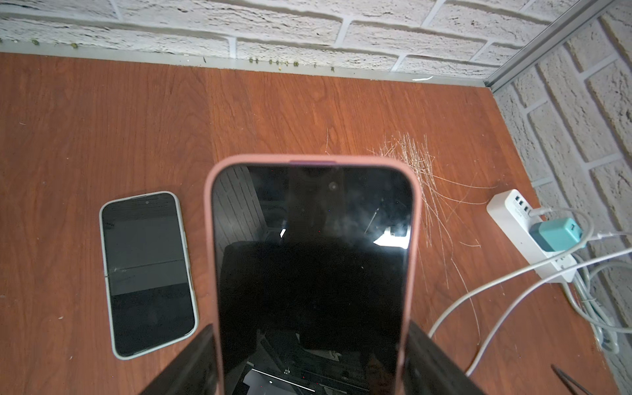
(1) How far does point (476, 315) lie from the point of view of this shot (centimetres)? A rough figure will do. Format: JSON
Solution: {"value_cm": 33}
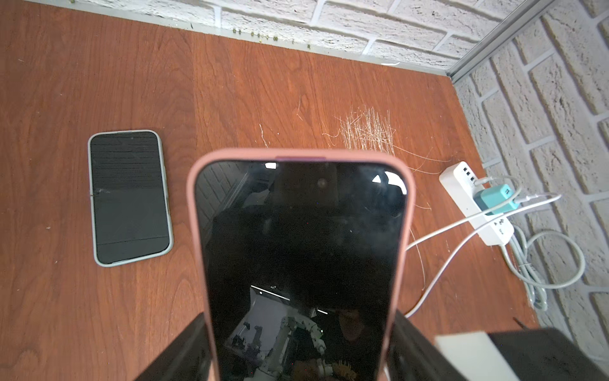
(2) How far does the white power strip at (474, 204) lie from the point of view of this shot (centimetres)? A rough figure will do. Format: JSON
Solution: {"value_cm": 40}
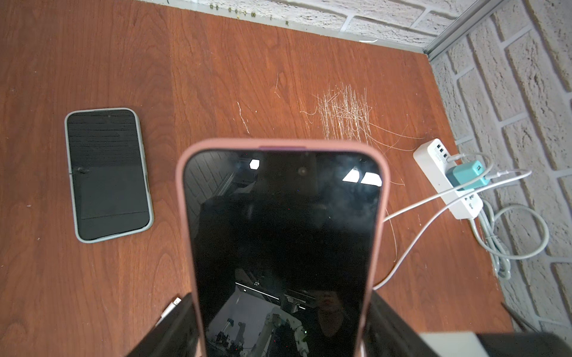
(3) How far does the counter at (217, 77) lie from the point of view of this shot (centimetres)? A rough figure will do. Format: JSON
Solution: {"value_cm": 32}
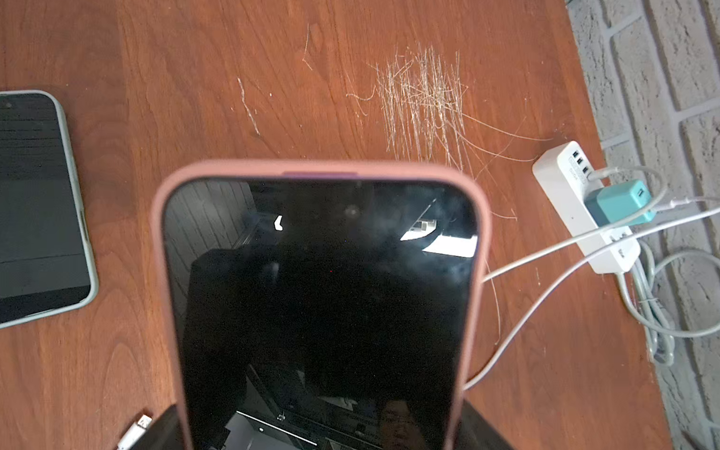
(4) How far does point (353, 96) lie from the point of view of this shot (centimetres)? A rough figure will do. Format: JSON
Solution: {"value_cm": 34}
